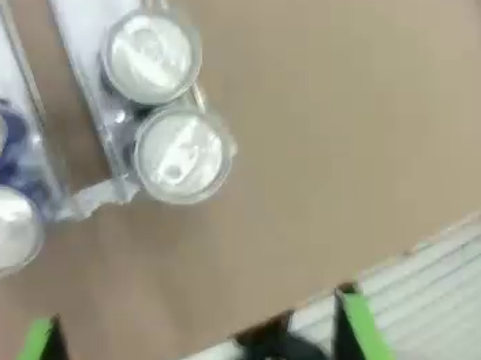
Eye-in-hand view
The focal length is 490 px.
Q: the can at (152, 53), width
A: 53 millimetres
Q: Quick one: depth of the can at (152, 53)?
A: 258 millimetres
